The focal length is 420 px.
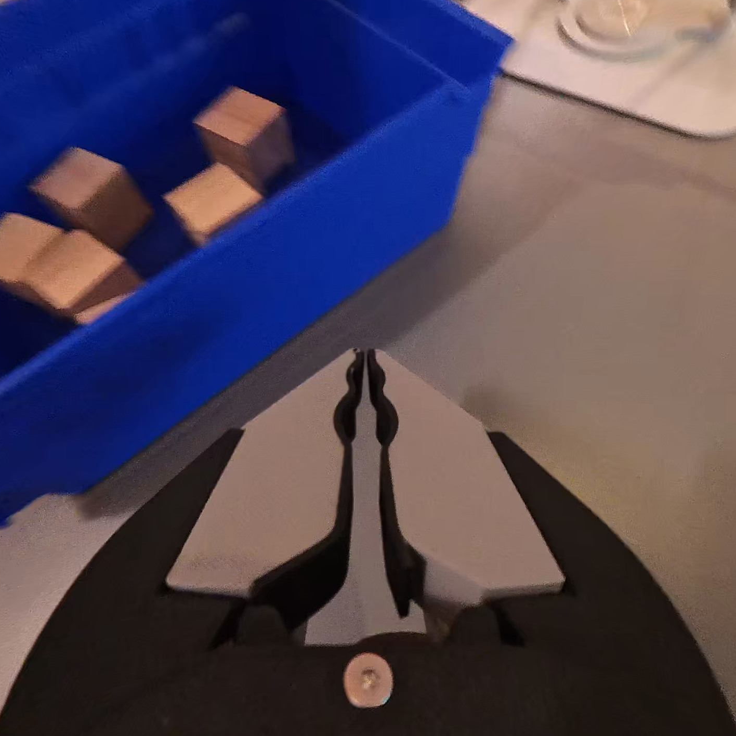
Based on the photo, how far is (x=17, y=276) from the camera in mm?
229

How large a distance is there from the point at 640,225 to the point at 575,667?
280 mm

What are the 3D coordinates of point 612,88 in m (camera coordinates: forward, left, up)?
(0.308, -0.171, 0.193)

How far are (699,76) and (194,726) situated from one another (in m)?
0.434

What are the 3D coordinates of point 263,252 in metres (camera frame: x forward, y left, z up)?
(0.169, 0.042, 0.044)

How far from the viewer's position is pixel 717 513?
0.622 feet

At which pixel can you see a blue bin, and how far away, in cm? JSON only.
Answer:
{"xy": [245, 271], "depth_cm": 17.0}

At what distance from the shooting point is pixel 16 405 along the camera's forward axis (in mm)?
139

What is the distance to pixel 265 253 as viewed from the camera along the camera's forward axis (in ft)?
0.559

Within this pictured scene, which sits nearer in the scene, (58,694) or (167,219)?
(58,694)

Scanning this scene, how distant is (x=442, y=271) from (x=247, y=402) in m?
0.139

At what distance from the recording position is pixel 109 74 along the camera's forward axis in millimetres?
267

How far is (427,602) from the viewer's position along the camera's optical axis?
0.228 ft

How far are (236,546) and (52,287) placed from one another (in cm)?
22.5

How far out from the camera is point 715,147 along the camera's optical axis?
0.282 metres

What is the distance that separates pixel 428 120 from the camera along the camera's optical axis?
0.581 ft
